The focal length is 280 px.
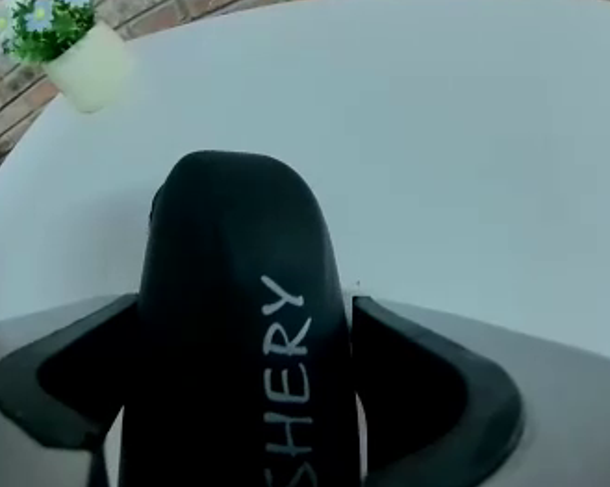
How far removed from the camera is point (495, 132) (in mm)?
138

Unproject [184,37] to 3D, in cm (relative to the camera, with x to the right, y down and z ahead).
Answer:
(-14.1, -24.7, 25.8)

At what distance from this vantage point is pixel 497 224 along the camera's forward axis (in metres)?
0.125

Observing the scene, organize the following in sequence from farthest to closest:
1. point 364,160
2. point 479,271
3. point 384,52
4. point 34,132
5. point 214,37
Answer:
point 34,132, point 214,37, point 384,52, point 364,160, point 479,271

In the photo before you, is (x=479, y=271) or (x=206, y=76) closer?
(x=479, y=271)

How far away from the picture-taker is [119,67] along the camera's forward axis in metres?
0.228

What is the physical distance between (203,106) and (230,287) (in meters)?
0.182

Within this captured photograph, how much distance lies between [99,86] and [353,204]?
0.299 m

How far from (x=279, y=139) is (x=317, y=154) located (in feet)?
0.096

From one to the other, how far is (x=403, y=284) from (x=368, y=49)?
0.555 feet

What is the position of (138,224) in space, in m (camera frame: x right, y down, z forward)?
(-0.111, -0.008, 0.169)

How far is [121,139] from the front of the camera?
0.210 metres

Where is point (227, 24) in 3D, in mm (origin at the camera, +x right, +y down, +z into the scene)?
(-80, -244, 244)

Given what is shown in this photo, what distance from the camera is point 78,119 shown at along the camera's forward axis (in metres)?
0.249

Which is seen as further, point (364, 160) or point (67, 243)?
point (67, 243)

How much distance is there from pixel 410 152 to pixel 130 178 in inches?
7.79

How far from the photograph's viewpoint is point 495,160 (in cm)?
13.4

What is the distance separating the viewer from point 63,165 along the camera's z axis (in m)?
0.219

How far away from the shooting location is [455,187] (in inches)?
5.32

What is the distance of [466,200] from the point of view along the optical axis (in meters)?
0.132

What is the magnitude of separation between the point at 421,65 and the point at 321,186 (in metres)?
0.113

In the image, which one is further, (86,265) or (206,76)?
(206,76)

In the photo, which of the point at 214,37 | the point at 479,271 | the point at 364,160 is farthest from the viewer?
the point at 214,37
